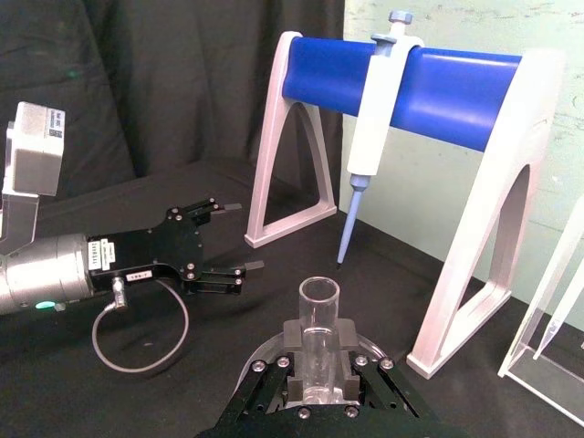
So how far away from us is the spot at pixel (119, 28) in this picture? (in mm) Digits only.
602
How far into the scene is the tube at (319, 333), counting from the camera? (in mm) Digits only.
144
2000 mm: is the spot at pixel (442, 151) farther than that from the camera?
No.
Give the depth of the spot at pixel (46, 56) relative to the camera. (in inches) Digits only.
21.5
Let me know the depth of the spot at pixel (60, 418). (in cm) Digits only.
30.7
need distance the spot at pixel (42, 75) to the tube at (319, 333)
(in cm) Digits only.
63.3
